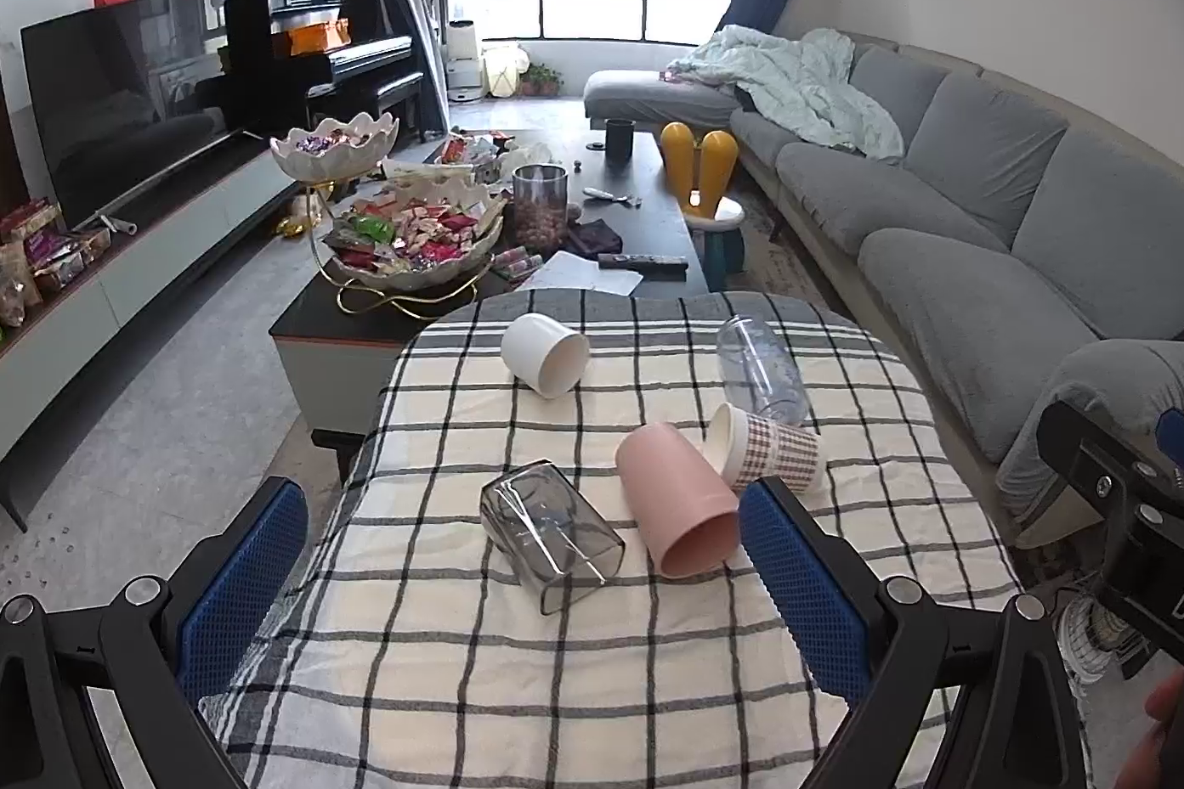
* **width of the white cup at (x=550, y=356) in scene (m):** 0.084
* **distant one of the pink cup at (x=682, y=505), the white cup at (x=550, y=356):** white cup
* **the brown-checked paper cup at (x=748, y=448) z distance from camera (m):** 0.360
